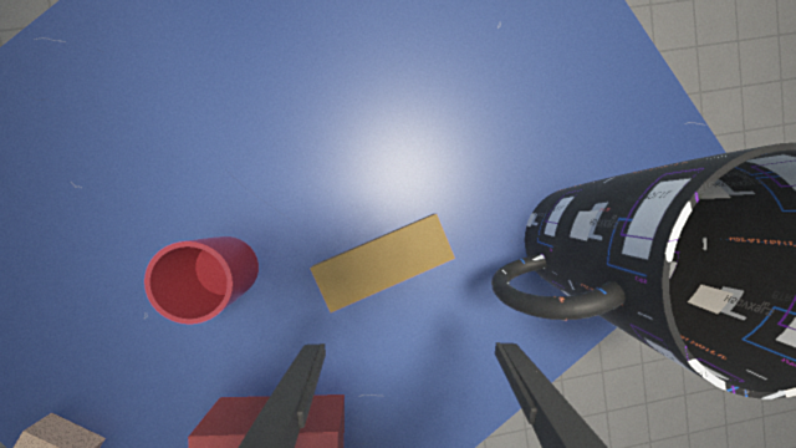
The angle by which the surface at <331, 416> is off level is 90 deg.
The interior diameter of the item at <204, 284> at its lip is 4.1 cm.
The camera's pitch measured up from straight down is 6 deg.
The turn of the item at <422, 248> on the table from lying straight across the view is 23 deg.
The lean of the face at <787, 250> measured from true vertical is 3 deg.
